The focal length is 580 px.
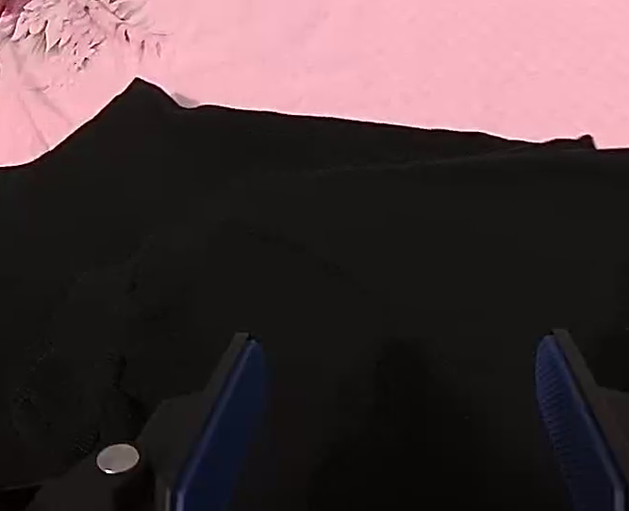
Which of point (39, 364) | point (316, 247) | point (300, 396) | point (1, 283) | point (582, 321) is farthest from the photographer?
point (1, 283)

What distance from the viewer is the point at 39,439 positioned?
0.711 feet

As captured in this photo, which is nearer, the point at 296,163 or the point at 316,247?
the point at 316,247

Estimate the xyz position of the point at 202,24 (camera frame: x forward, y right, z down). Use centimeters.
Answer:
(35.0, -7.6, -14.5)

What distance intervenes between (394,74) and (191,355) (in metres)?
0.158

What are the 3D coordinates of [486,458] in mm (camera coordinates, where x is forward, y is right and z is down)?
(150, 46, 58)

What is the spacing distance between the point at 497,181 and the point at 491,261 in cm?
3.1

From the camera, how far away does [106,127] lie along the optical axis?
11.63 inches

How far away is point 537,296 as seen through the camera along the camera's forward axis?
0.169m

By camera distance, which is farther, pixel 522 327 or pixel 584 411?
pixel 522 327

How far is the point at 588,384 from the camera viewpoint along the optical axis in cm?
9.3

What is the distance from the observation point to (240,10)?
341 mm

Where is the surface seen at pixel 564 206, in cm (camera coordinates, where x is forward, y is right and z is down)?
(18.0, 8.2, -1.5)

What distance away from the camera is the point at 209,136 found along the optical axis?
26.5 cm

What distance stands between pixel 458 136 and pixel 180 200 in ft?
0.400

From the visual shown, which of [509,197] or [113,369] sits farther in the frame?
[113,369]

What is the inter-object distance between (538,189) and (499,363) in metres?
0.064

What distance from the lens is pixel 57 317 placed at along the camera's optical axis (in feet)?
0.810

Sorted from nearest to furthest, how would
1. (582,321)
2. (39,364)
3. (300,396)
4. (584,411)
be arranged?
(584,411), (582,321), (300,396), (39,364)

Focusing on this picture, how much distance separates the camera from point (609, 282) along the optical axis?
0.532 ft

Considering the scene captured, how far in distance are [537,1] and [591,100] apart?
0.238ft

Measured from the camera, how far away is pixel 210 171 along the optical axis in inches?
9.99

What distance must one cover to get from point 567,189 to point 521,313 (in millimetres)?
48
